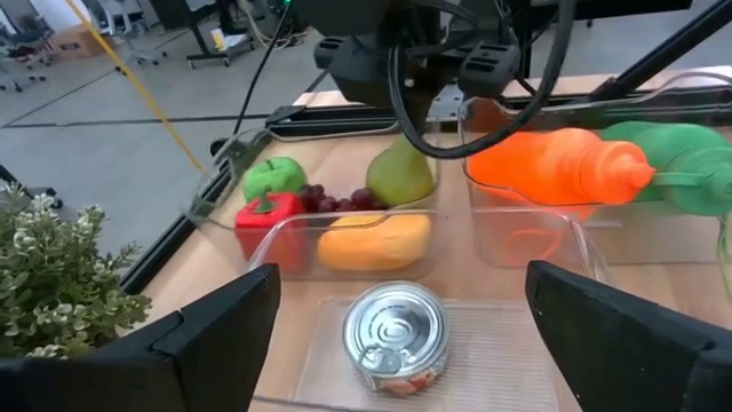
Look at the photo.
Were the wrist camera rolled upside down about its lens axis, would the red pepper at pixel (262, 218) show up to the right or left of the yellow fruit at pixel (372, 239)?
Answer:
Right.
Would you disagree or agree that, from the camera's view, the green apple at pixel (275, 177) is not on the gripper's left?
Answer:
Disagree.
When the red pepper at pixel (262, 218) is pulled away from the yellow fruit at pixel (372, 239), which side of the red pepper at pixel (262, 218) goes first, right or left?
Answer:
Left.
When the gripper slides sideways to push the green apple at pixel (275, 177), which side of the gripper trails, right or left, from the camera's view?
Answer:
Right.
